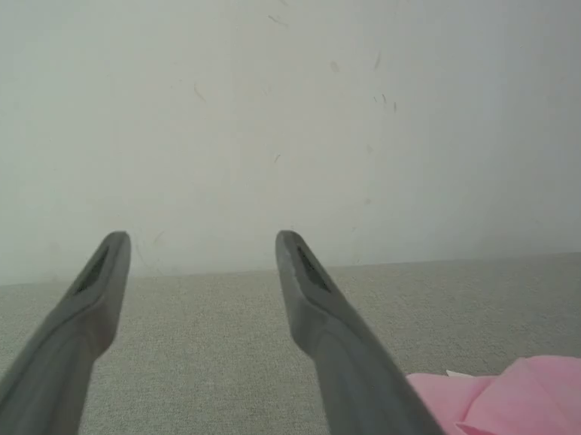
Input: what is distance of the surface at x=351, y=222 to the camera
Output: 66.7 cm.
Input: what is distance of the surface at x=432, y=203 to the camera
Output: 68.3 cm.
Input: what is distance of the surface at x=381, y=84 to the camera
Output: 58.6 cm.
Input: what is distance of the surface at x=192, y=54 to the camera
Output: 50.9 cm.
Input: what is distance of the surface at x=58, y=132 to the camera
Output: 50.4 cm.
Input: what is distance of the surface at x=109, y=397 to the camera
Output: 26.6 cm.
